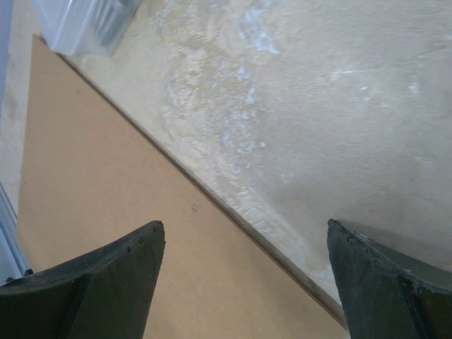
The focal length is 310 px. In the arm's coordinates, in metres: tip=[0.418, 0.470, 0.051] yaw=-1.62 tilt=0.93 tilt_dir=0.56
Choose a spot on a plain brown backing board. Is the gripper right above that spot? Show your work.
Plain brown backing board: pixel (102, 183)
Where the gripper would land: (275, 217)
Offset right in the picture ~ -0.185 m
Offset up in the picture ~ 0.004 m
Picture right, in the arm's axes = (cos(yaw), sin(yaw)) = (cos(-1.62), sin(-1.62)) = (-0.049, -0.999)
Picture up, in the arm's axes = (-sin(yaw), cos(yaw)) = (0.999, -0.049)
Move = offset right * picture right + offset up * picture up = -0.185 * (-0.049, -0.999) + 0.004 * (0.999, -0.049) = (0.013, 0.185) m
Target = tip + move = (0.418, 0.470) + (0.013, 0.185) = (0.431, 0.655) m
Length of the move = sqrt(0.013**2 + 0.185**2) = 0.185 m
Lined up (within 0.02 m)? 0.185 >= 0.02, so no
